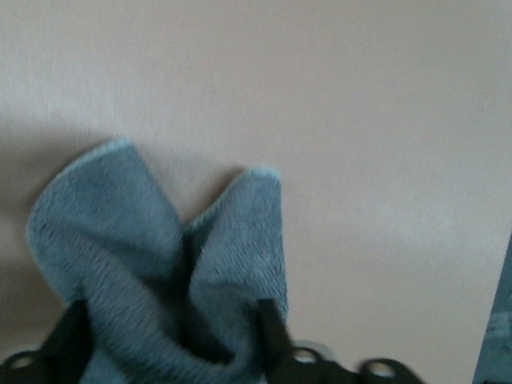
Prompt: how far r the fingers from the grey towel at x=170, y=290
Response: Distance is 13mm.

